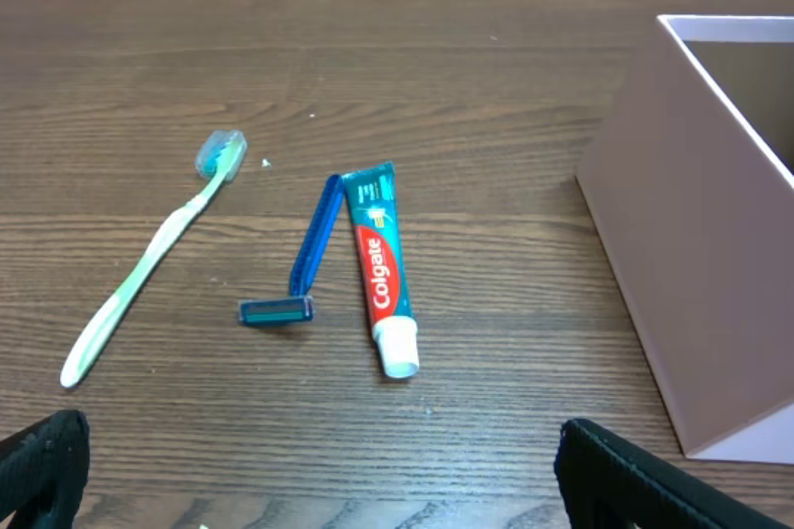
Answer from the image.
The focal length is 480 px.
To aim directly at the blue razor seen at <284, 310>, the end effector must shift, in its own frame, down.
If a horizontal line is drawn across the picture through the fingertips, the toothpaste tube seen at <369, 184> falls above it.
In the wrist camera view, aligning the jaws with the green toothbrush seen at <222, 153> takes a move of 6.9cm to the left and 0.1cm up.
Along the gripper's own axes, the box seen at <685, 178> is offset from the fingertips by 15.9cm to the right, 1.5cm up and 13.4cm forward.
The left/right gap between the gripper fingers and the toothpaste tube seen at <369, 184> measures 2.6cm to the right.
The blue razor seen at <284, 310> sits 14.7cm from the gripper's fingertips.
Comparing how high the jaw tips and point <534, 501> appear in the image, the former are higher.
